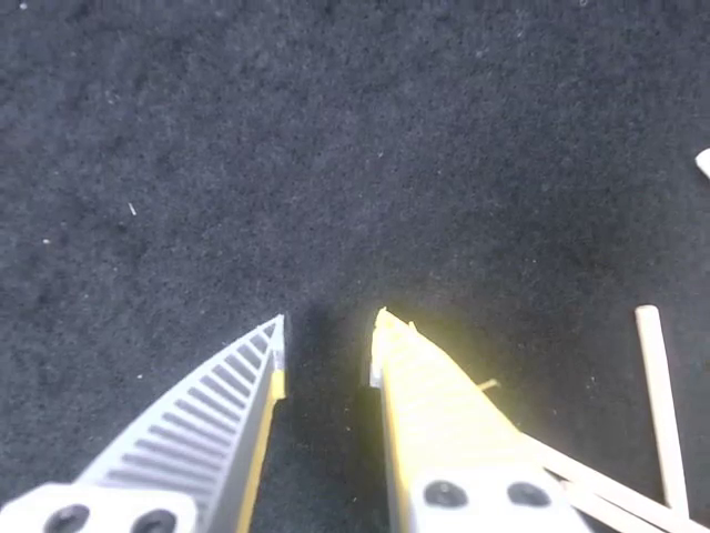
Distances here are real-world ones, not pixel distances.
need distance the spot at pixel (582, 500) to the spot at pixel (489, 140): 101 millimetres.
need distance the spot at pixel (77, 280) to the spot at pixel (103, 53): 57 millimetres.
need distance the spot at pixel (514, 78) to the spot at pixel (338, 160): 53 millimetres.
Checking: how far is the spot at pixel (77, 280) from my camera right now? 127 millimetres.
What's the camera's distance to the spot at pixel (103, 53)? 126 millimetres.
